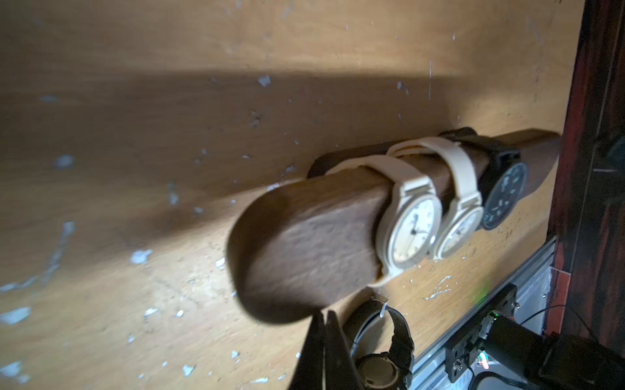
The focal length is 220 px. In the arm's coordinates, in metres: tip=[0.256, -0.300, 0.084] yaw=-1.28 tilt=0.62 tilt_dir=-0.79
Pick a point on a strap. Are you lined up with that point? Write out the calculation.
Strap: at (452, 153)
Where the gripper would land if lowered straight down: (265, 255)
Offset right in the picture: about 0.067 m
Offset up in the picture: about 0.068 m
Picture right, in the arm's axes = (cos(yaw), sin(yaw)) = (cos(-1.28), sin(-1.28)) = (0.287, -0.958)
Picture up, in the arm's axes = (-sin(yaw), cos(yaw)) = (0.958, 0.287)
Move = offset right * picture right + offset up * picture up = 0.067 * (0.287, -0.958) + 0.068 * (0.958, 0.287) = (0.084, -0.045) m
Goal = tip + move = (0.256, -0.300) + (0.084, -0.045) = (0.340, -0.345) m
Distance to move = sqrt(0.084^2 + (-0.045)^2) = 0.095 m
Lined up (within 0.02 m)? 0.095 >= 0.02, so no
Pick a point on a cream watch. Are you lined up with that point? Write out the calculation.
Cream watch: at (409, 225)
Where the gripper would land if lowered straight down: (265, 255)
Offset right in the picture: about 0.026 m
Offset up in the picture: about 0.042 m
Picture right, in the arm's axes = (cos(yaw), sin(yaw)) = (cos(-1.28), sin(-1.28)) = (0.287, -0.958)
Picture up, in the arm's axes = (-sin(yaw), cos(yaw)) = (0.958, 0.287)
Move = offset right * picture right + offset up * picture up = 0.026 * (0.287, -0.958) + 0.042 * (0.958, 0.287) = (0.048, -0.013) m
Goal = tip + move = (0.256, -0.300) + (0.048, -0.013) = (0.304, -0.313) m
Distance to move = sqrt(0.048^2 + (-0.013)^2) = 0.050 m
Lined up (within 0.02 m)? 0.050 >= 0.02, so no
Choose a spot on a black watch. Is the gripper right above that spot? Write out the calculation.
Black watch: at (504, 177)
Where the gripper would land if lowered straight down: (265, 255)
Offset right in the picture: about 0.104 m
Offset up in the picture: about 0.054 m
Picture right, in the arm's axes = (cos(yaw), sin(yaw)) = (cos(-1.28), sin(-1.28)) = (0.287, -0.958)
Picture up, in the arm's axes = (-sin(yaw), cos(yaw)) = (0.958, 0.287)
Move = offset right * picture right + offset up * picture up = 0.104 * (0.287, -0.958) + 0.054 * (0.958, 0.287) = (0.082, -0.084) m
Goal = tip + move = (0.256, -0.300) + (0.082, -0.084) = (0.338, -0.384) m
Distance to move = sqrt(0.082^2 + (-0.084)^2) = 0.117 m
Lined up (within 0.02 m)? 0.117 >= 0.02, so no
